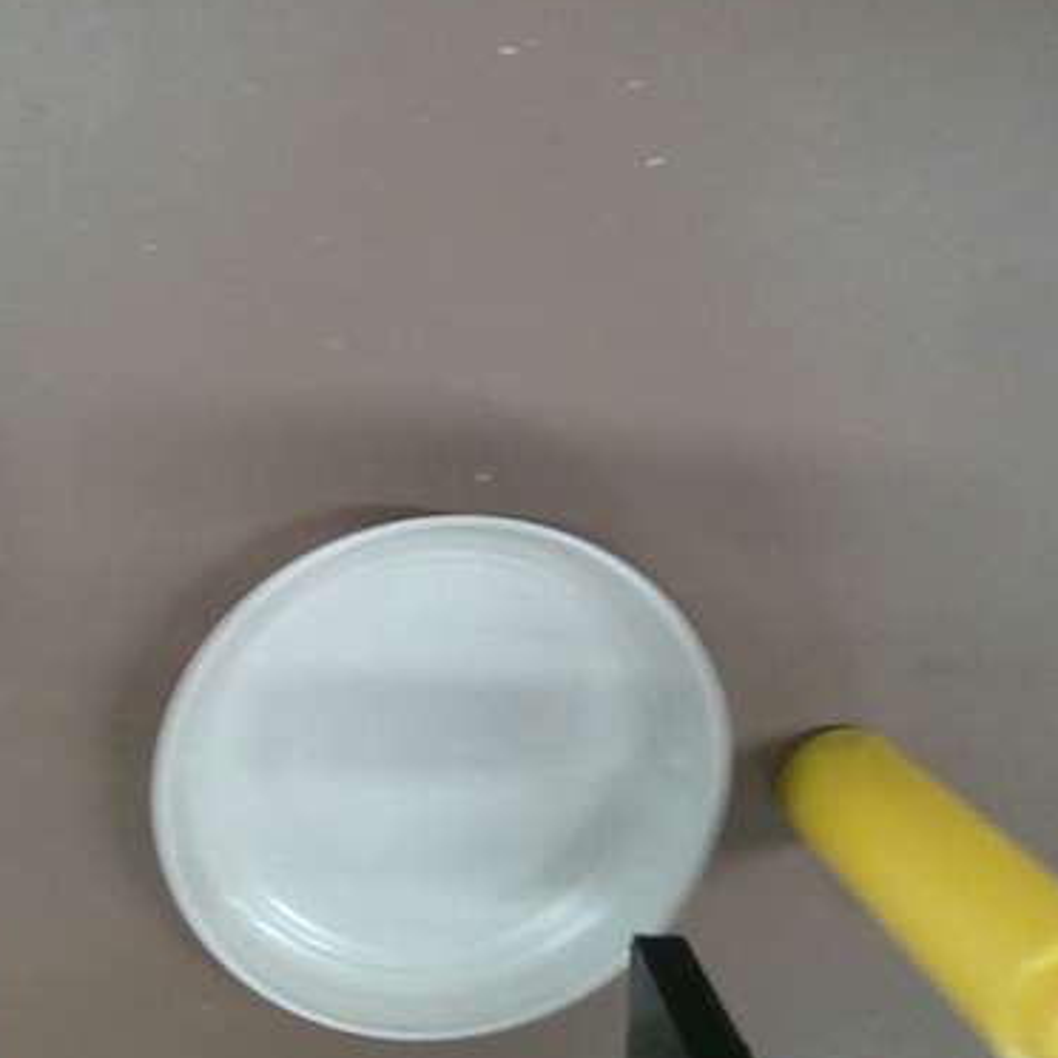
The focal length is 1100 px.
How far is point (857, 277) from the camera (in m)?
0.375
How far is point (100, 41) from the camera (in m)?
0.326
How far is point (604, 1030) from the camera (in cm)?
44.6
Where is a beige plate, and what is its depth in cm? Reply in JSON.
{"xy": [439, 772], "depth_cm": 39.8}
